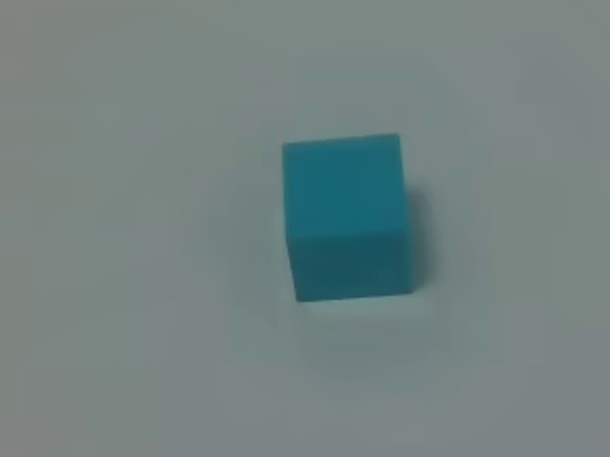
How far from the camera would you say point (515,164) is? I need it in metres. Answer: 0.469 m.
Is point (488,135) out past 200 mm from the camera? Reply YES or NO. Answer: YES.
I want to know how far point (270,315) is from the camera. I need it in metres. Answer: 0.436 m.
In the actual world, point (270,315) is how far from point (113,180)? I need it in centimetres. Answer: 8.9 cm.
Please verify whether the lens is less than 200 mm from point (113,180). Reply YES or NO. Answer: NO.
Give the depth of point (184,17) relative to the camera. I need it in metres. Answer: 0.531 m.
